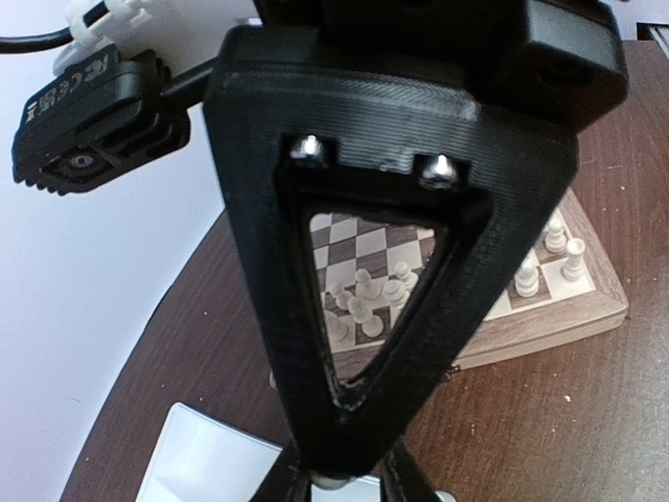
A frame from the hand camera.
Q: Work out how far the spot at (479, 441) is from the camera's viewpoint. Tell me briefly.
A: Estimated at 20.6 cm.
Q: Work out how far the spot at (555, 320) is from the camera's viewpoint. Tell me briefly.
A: Estimated at 20.6 cm.
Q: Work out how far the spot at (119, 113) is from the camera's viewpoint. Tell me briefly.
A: Estimated at 6.7 cm.
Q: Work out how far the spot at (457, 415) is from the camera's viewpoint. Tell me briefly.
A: Estimated at 22.5 cm.
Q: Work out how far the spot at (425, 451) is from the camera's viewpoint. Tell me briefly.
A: Estimated at 21.9 cm.
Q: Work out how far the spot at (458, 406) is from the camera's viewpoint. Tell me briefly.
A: Estimated at 22.9 cm.
